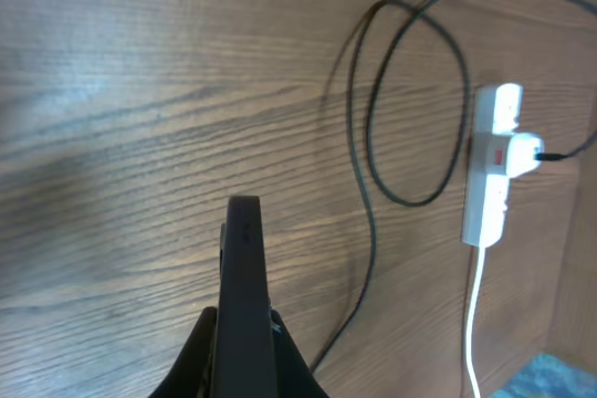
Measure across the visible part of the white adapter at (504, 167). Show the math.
True span: about 20.3 cm
Edge pixels: (497, 240), (513, 85)
Span in the image = sqrt((513 - 497)^2 + (240 - 85)^2) = 156 px
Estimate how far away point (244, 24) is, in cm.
26.0
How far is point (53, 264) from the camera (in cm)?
22.4
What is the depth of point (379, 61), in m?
0.339
